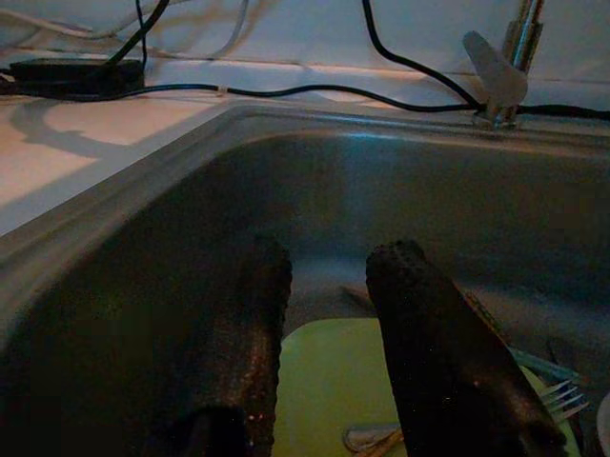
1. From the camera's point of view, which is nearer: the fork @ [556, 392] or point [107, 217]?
point [107, 217]
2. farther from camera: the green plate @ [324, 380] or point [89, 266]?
the green plate @ [324, 380]
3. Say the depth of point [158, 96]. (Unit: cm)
approximately 41.9 cm
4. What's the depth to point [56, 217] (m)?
approximately 0.188 m
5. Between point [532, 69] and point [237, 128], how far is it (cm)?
approximately 29.8 cm
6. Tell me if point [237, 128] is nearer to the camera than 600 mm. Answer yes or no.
yes
